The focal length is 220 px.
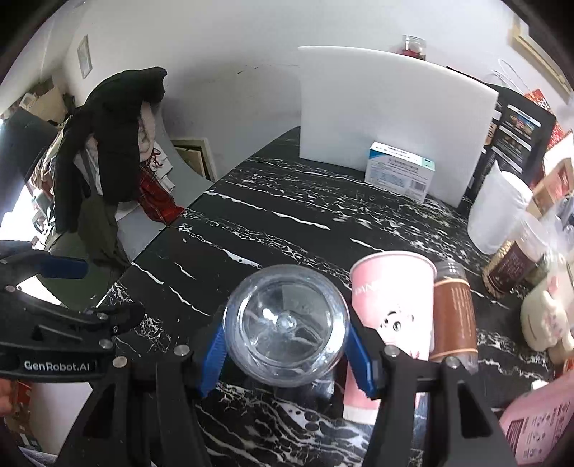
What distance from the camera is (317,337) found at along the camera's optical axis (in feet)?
0.301

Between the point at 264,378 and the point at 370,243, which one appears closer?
the point at 264,378

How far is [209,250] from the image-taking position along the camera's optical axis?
0.297 m

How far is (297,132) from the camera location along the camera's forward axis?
22.67 inches

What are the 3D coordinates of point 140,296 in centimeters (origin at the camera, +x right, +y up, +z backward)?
(-19.9, -6.6, -25.1)

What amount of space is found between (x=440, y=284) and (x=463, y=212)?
0.879ft

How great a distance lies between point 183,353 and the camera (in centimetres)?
7.2

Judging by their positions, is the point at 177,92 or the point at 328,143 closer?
the point at 328,143

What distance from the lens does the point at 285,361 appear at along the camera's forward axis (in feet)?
0.289

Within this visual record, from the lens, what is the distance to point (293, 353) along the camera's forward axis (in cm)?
8.9

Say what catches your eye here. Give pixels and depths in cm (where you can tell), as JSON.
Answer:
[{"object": "small box", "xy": [400, 171], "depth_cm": 32.9}, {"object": "clear plastic cup", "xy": [286, 327]}, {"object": "brown bottle", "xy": [454, 316], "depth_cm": 15.1}, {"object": "cream teapot", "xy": [549, 320]}, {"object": "white board", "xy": [391, 115], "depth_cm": 30.1}, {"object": "pink panda cup", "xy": [391, 309], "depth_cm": 14.8}]

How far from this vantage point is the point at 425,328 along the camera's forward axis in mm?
140

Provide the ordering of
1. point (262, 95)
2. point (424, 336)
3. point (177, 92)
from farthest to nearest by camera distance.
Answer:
point (177, 92)
point (262, 95)
point (424, 336)

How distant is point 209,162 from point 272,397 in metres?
1.005

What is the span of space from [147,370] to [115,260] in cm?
87.6

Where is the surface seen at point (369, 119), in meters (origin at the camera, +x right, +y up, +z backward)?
(0.151, 0.233, -0.329)

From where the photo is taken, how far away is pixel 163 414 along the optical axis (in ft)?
0.138

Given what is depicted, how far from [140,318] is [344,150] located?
0.430 meters
